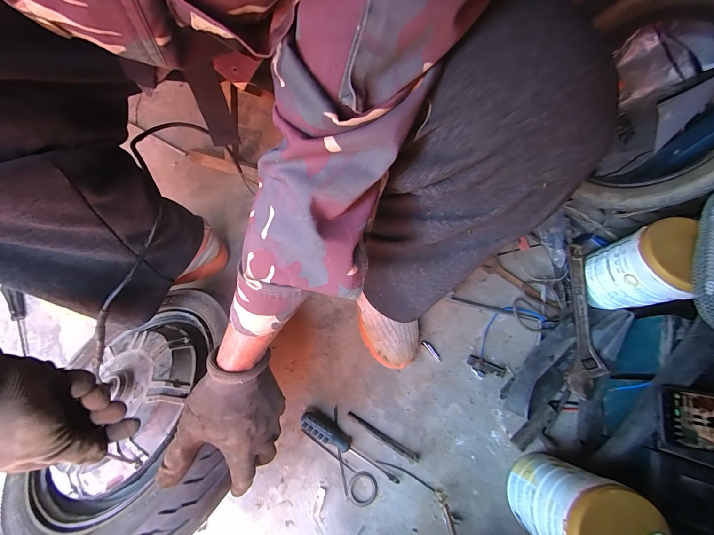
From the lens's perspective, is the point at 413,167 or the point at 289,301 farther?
the point at 289,301

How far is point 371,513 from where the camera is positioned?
20.50 inches

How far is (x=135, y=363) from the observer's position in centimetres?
43.8

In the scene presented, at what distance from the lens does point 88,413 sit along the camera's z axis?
1.017ft

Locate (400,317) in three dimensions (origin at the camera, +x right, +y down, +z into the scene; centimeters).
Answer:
(6.7, 7.7, 49.3)

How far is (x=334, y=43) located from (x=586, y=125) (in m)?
0.143

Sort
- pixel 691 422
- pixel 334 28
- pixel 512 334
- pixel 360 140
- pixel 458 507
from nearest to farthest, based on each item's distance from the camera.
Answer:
pixel 334 28 → pixel 360 140 → pixel 691 422 → pixel 458 507 → pixel 512 334

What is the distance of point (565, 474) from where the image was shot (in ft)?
1.505

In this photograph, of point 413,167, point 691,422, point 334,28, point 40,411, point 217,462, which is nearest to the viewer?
point 334,28

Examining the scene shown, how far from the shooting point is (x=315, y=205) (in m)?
0.231

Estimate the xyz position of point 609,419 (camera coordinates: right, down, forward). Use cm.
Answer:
(43.2, 26.0, 54.5)

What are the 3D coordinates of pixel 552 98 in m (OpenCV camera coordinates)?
(0.099, -0.085, 0.161)

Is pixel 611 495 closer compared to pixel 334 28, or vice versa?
pixel 334 28

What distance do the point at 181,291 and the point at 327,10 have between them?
0.479 meters

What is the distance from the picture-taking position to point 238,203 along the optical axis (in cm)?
69.6

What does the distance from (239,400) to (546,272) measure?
60.6cm

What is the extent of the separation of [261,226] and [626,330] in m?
0.640

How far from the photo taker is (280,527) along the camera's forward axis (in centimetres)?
51.1

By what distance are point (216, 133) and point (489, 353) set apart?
574 millimetres

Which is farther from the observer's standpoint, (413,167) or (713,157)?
(713,157)

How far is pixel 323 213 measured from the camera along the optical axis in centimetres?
23.8

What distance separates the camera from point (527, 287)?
63.7 cm

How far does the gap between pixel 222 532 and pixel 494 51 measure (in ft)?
2.307
